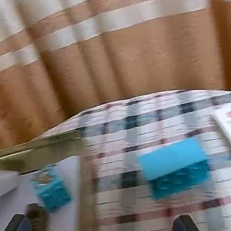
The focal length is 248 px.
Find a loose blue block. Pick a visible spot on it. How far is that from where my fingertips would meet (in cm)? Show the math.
Where the fingertips would meet: at (102, 221), depth ≈ 12.9 cm
Loose blue block: at (174, 172), depth ≈ 23.0 cm
Ahead = object depth - fingertip depth = 23.0 - 12.9 = 10.1 cm
Right of the fingertips ≈ 7.0 cm
Down from the fingertips ≈ -1.8 cm
Straight-line distance = sqrt(ahead^2 + right^2 + down^2) = sqrt(10.1^2 + 7.0^2 + (-1.8)^2) = 12.4 cm
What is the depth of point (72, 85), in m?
0.472
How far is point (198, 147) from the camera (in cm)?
23.3
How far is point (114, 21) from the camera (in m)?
0.360
